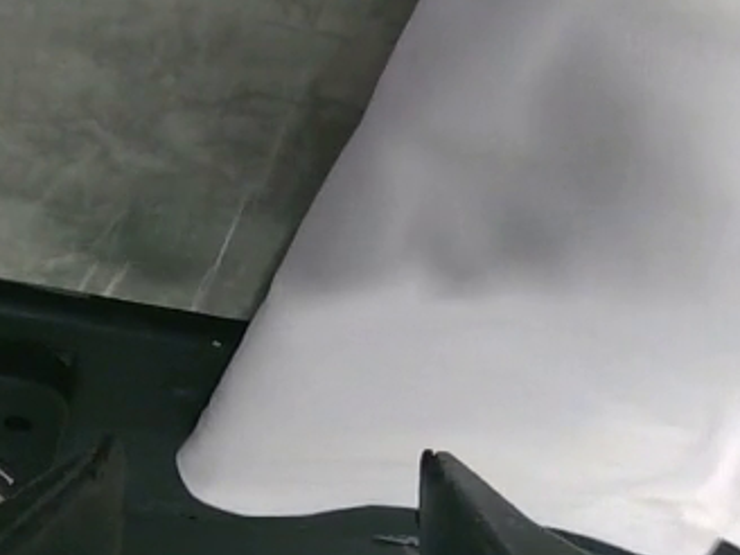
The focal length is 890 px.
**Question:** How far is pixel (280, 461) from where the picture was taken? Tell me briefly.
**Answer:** 200 mm.

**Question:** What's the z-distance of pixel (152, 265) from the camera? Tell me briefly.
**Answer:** Roughly 169 mm.

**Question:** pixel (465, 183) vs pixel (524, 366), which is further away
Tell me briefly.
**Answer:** My answer is pixel (524, 366).

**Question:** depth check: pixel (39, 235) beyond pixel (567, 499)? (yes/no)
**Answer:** no

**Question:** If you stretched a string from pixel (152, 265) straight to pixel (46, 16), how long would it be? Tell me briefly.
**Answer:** Close to 53 mm.

